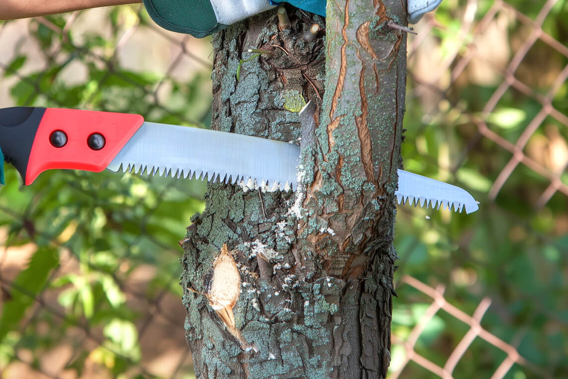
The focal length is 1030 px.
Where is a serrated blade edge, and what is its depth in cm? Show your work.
Position in the image: (252, 164)
Opposite edges: (124, 145), (477, 203)
Apparent span = sqrt((477 - 124)^2 + (203 - 145)^2) = 358 px
True span ≈ 26.1 cm
Depth = focal length * true span / apparent span = 1030 * 26.1 / 358 = 75.1 cm
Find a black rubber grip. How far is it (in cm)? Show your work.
Position in the image: (13, 132)
Opposite edges: (3, 108), (25, 179)
Apparent span = sqrt((25 - 3)^2 + (179 - 108)^2) = 74 px
True span ≈ 5.5 cm
Depth = focal length * true span / apparent span = 1030 * 5.5 / 74 = 76.6 cm
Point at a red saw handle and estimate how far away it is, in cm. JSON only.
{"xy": [59, 138], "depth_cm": 76.2}
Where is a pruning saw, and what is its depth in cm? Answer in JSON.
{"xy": [168, 152], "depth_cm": 76.2}
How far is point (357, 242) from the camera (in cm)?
67.9
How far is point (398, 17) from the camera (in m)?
0.645
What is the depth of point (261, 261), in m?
0.706
